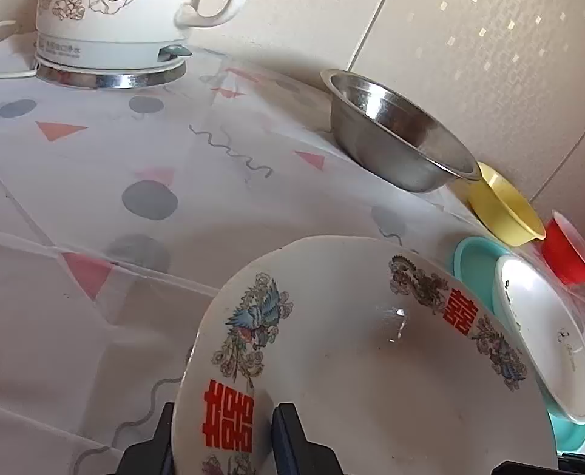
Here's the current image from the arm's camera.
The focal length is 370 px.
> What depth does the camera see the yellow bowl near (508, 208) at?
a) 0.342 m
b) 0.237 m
a
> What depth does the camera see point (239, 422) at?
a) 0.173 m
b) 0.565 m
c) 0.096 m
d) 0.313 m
c
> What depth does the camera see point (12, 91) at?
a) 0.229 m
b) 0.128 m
a
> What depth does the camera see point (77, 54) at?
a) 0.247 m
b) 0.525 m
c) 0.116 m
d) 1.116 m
a
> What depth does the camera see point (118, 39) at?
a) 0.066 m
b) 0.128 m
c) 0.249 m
c
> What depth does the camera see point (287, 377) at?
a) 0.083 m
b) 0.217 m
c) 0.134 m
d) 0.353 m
c
